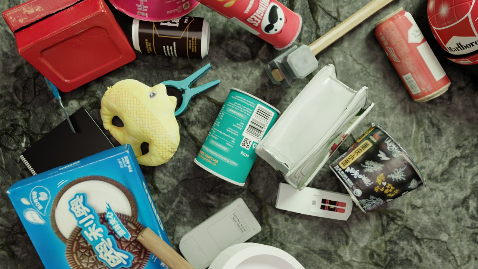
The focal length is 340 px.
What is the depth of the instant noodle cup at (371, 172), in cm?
60.6
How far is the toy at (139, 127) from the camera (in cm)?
61.4
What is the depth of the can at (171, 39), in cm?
61.6
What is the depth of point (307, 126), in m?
0.545
